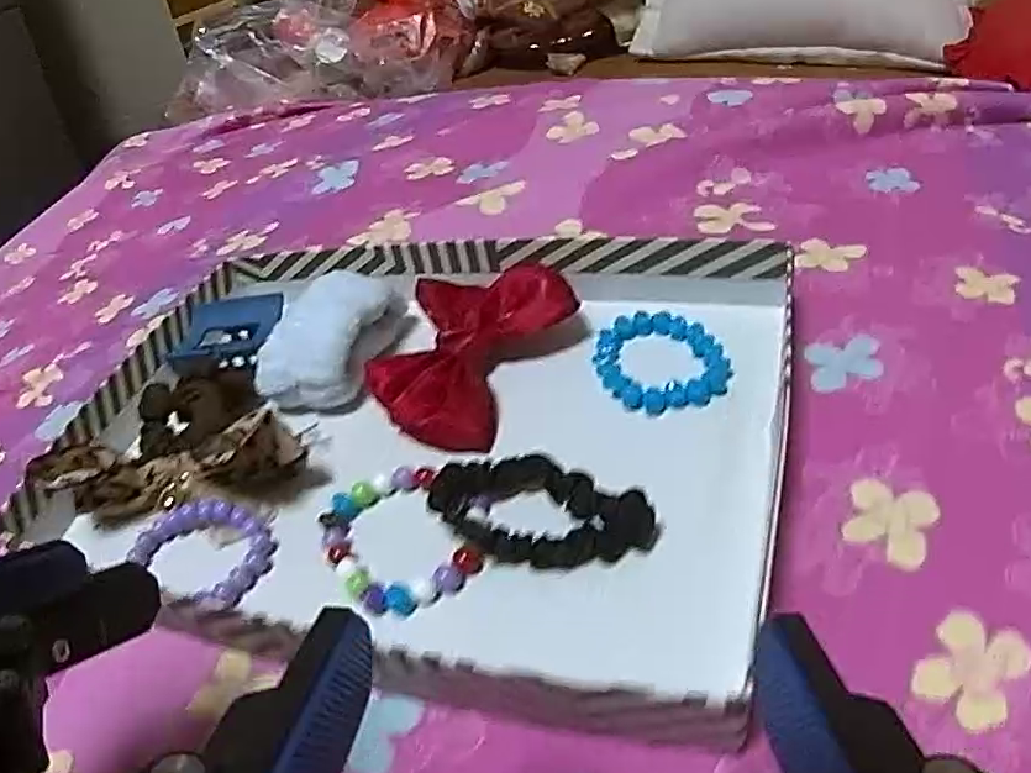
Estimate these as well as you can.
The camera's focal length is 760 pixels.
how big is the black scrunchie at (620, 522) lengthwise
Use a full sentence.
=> End to end, the black scrunchie at (620, 522) spans about 7.7 centimeters.
